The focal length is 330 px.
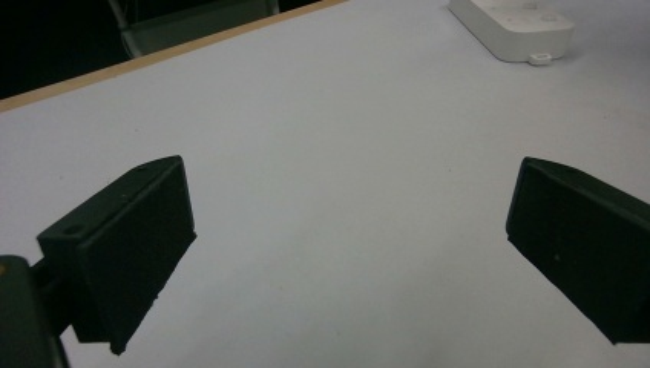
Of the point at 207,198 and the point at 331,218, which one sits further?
the point at 207,198

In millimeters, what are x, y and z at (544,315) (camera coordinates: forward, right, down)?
(155, 103, 62)

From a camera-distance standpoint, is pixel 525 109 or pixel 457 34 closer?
pixel 525 109

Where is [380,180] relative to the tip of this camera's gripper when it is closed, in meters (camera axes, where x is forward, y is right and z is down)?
(0.123, 0.029, -0.005)

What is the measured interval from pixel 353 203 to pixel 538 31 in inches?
10.85

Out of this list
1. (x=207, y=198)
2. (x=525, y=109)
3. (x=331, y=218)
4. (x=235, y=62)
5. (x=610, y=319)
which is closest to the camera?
(x=610, y=319)

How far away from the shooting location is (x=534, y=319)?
0.15m

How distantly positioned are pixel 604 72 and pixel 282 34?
380 millimetres

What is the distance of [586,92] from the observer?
29.7cm

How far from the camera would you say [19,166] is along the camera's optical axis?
28.5 centimetres

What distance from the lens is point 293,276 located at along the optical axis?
0.599ft

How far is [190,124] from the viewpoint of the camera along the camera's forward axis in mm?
312

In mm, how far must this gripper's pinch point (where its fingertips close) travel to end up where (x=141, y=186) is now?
63

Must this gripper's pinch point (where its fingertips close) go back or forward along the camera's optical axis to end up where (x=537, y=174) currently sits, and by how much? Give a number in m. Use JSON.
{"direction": "back", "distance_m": 0.030}

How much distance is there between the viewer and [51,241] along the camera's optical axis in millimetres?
56

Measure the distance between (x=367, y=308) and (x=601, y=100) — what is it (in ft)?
0.93

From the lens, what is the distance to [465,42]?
1.336ft

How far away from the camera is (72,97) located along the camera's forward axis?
377 mm

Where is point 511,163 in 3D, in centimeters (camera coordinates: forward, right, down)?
(23.6, 13.3, -1.5)

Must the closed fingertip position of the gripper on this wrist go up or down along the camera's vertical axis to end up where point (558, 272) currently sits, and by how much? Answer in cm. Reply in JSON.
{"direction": "down", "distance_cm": 1.9}

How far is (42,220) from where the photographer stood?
0.23 meters

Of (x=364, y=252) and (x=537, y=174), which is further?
(x=364, y=252)

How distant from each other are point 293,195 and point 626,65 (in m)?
0.36

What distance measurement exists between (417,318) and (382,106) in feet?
0.66

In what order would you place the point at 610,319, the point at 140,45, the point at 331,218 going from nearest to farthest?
the point at 610,319 < the point at 331,218 < the point at 140,45

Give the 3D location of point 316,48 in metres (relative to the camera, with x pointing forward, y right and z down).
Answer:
(0.426, -0.011, -0.174)

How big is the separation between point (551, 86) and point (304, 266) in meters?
0.29
